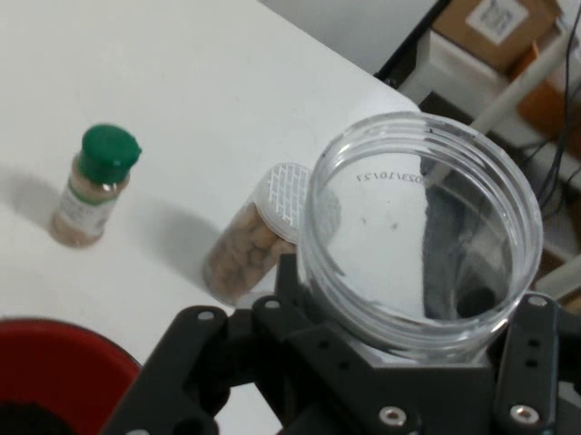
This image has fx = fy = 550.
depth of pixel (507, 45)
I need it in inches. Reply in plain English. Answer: Looks like 49.7 inches.
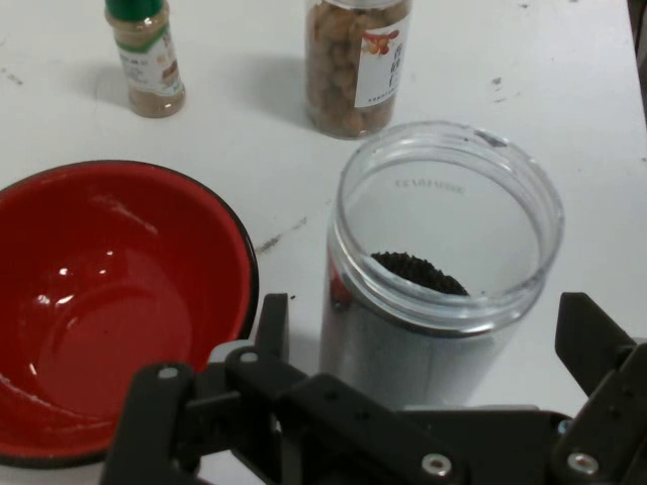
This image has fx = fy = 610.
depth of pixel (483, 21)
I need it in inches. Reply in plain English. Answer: Looks like 19.4 inches.
